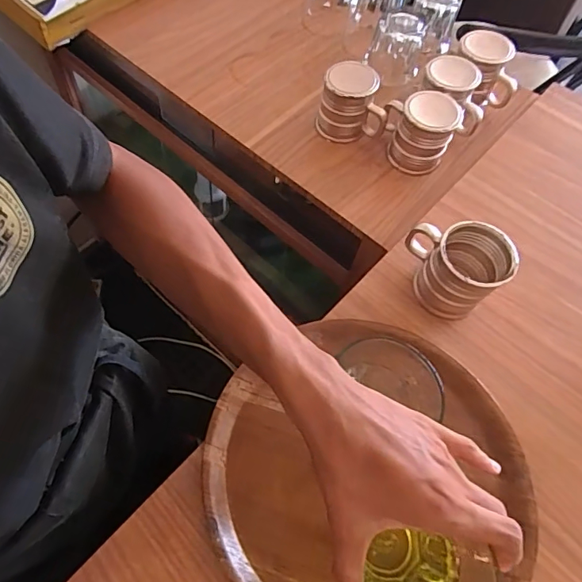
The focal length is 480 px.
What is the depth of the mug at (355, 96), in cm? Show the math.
Edges: (349, 60), (349, 143)
Real size ≈ 12.0 cm
Apparent size = 143 - 60 = 83 px
Depth = focal length × real size / apparent size = 480 × 12.0 / 83 = 69.4 cm
